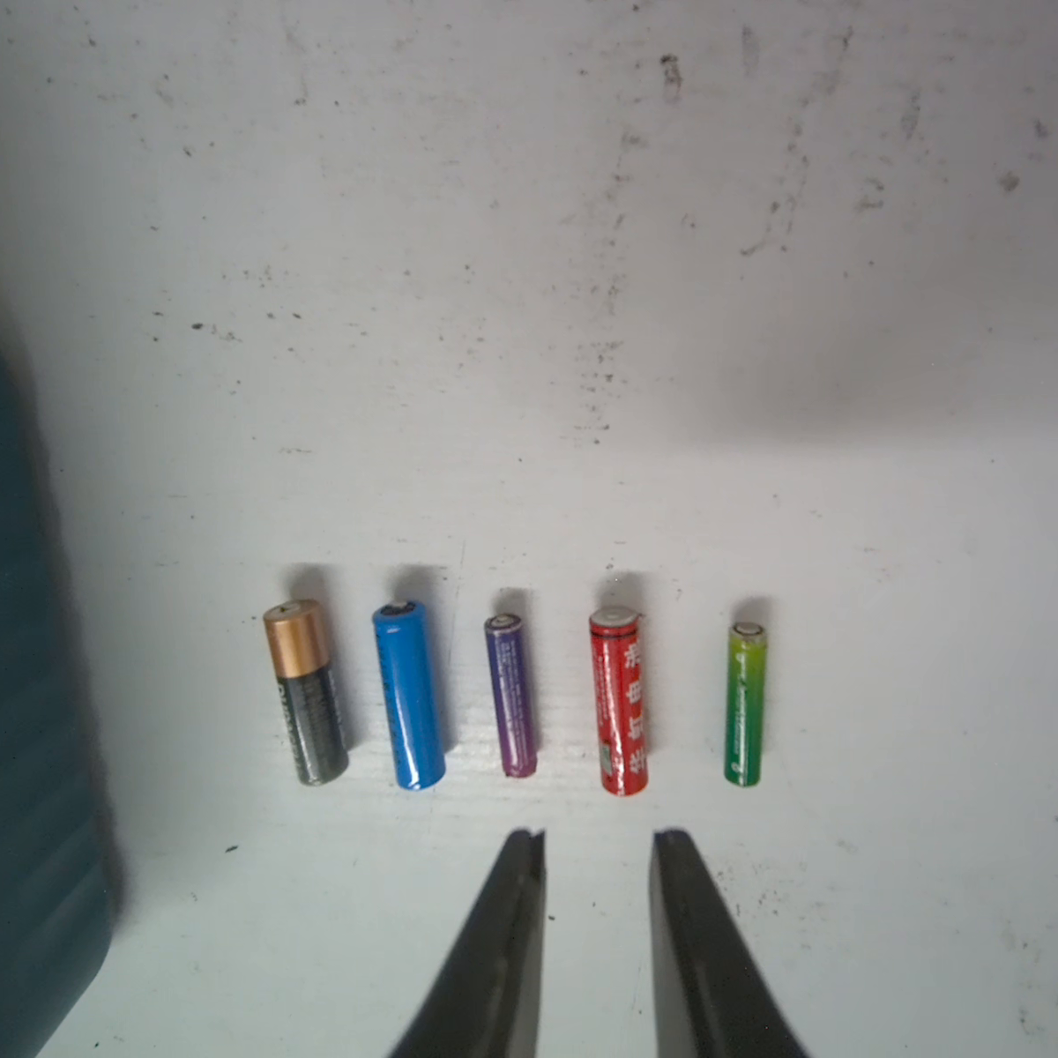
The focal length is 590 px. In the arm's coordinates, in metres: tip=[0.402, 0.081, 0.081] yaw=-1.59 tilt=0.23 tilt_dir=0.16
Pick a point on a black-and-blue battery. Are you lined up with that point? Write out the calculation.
Black-and-blue battery: pixel (402, 629)
Spot straight below the gripper: (595, 674)
Offset right in the picture ~ -0.050 m
Offset up in the picture ~ 0.011 m
Picture right, in the arm's axes = (cos(yaw), sin(yaw)) = (cos(-1.59), sin(-1.59)) = (-0.019, -1.000)
Picture up, in the arm's axes = (-sin(yaw), cos(yaw)) = (1.000, -0.019)
Move = offset right * picture right + offset up * picture up = -0.050 * (-0.019, -1.000) + 0.011 * (1.000, -0.019) = (0.012, 0.050) m
Target = tip + move = (0.402, 0.081) + (0.012, 0.050) = (0.414, 0.131) m
Length of the move = sqrt(0.012**2 + 0.050**2) = 0.051 m
Lined up (within 0.02 m)? 0.051 >= 0.02, so no
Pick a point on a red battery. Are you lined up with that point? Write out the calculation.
Red battery: pixel (614, 626)
Spot straight below the gripper: (595, 674)
Offset right in the picture ~ 0.005 m
Offset up in the picture ~ 0.013 m
Picture right, in the arm's axes = (cos(yaw), sin(yaw)) = (cos(-1.59), sin(-1.59)) = (-0.019, -1.000)
Picture up, in the arm's axes = (-sin(yaw), cos(yaw)) = (1.000, -0.019)
Move = offset right * picture right + offset up * picture up = 0.005 * (-0.019, -1.000) + 0.013 * (1.000, -0.019) = (0.013, -0.005) m
Target = tip + move = (0.402, 0.081) + (0.013, -0.005) = (0.415, 0.076) m
Length of the move = sqrt(0.013**2 + (-0.005)**2) = 0.014 m
Lined up (within 0.02 m)? 0.014 < 0.02, so yes
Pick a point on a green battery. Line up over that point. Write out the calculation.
Green battery: pixel (743, 751)
Spot straight below the gripper: (595, 674)
Offset right in the picture ~ 0.040 m
Offset up in the picture ~ -0.022 m
Picture right, in the arm's axes = (cos(yaw), sin(yaw)) = (cos(-1.59), sin(-1.59)) = (-0.019, -1.000)
Picture up, in the arm's axes = (-sin(yaw), cos(yaw)) = (1.000, -0.019)
Move = offset right * picture right + offset up * picture up = 0.040 * (-0.019, -1.000) + (-0.022) * (1.000, -0.019) = (-0.023, -0.040) m
Target = tip + move = (0.402, 0.081) + (-0.023, -0.040) = (0.379, 0.041) m
Length of the move = sqrt((-0.023)**2 + (-0.040)**2) = 0.046 m
Lined up already (within 0.02 m)? 0.046 >= 0.02, so no
